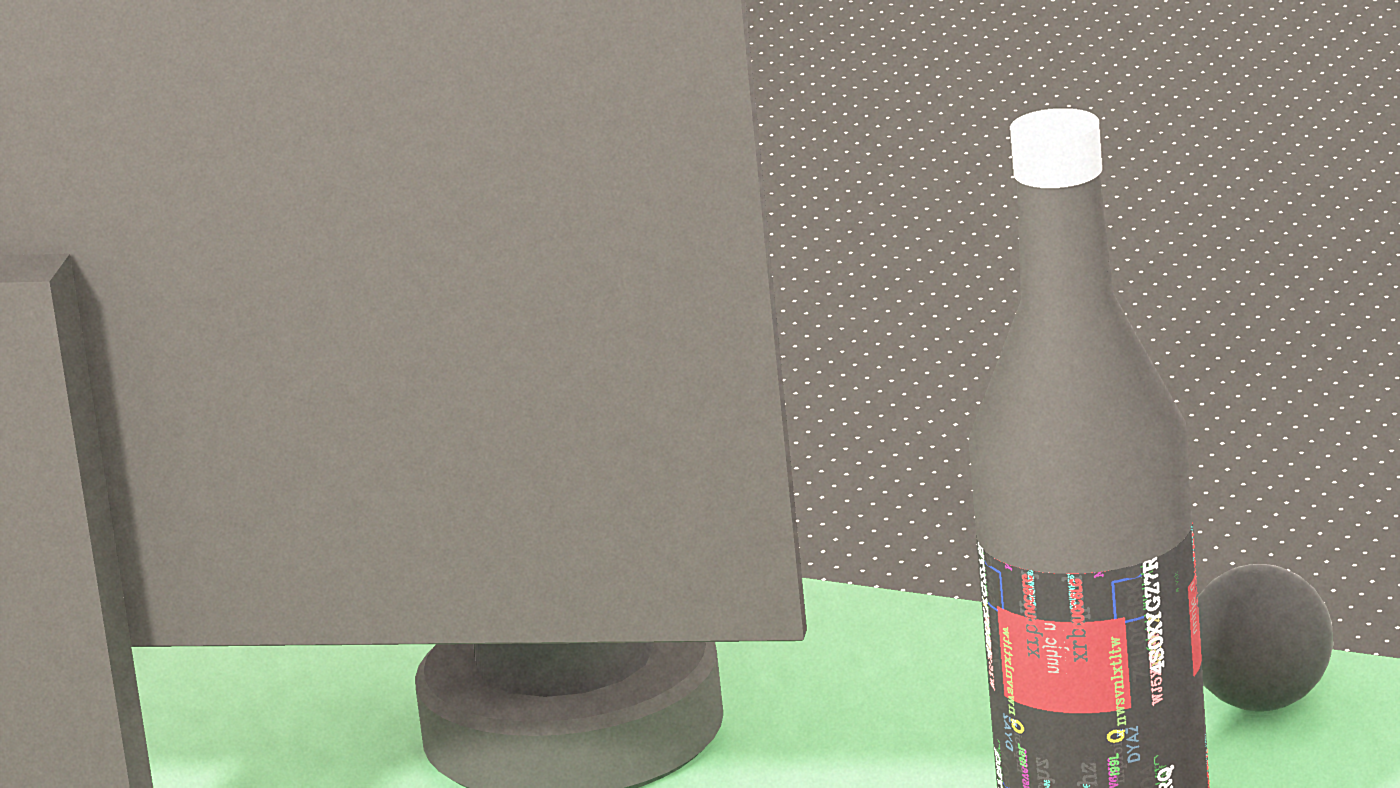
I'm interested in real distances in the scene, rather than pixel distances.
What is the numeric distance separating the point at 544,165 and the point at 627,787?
328 millimetres

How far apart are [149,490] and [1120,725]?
352 mm

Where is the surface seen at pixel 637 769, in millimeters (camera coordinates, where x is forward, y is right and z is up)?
(1970, -24, -144)

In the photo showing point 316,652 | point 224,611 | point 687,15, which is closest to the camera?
point 687,15

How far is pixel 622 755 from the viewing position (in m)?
1.965

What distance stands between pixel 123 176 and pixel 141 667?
39.9cm

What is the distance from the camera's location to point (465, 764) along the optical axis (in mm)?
1979

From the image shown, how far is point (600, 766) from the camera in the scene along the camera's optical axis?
1.964 metres

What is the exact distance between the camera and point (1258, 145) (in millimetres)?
5147

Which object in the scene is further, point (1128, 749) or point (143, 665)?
point (143, 665)

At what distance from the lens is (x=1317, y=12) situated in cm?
548.8

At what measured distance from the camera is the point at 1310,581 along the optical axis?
4.231m

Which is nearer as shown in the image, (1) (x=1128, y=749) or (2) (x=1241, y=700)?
(1) (x=1128, y=749)

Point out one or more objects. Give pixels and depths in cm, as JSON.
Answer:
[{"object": "bottle", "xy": [1083, 508], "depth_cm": 175.6}]

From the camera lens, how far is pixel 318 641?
1.828m

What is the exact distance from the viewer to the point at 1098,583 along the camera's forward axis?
5.798 feet

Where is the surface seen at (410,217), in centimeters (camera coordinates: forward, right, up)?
(175.4, -9.9, 6.0)

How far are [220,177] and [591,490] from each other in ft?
0.552
